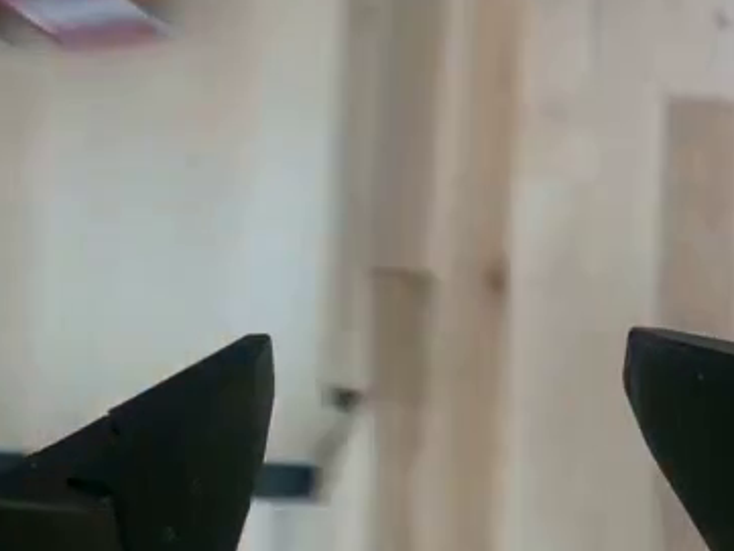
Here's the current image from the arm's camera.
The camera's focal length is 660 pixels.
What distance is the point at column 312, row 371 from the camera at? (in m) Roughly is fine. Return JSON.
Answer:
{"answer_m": 0.24}
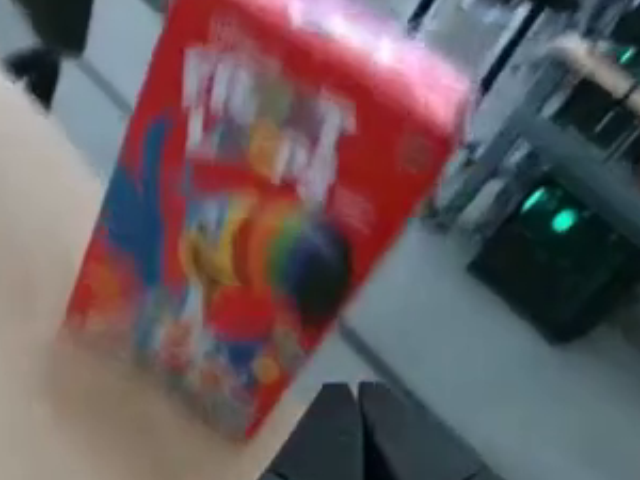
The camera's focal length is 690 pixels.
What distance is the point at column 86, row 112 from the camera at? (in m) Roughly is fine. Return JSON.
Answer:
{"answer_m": 2.19}
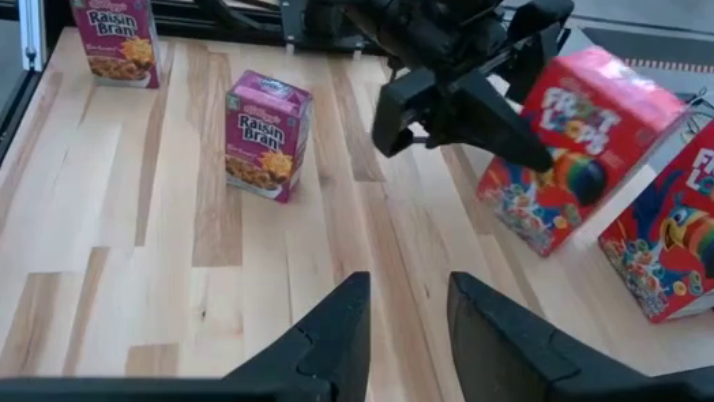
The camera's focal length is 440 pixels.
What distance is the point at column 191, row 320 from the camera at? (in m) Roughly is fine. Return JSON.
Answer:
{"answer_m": 0.38}
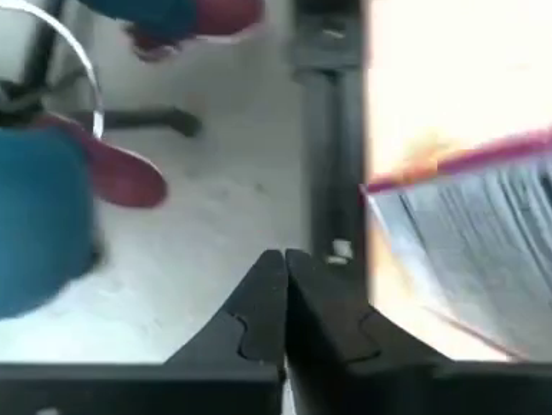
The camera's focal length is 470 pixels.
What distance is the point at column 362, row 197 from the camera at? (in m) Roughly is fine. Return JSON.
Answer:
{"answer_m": 0.16}
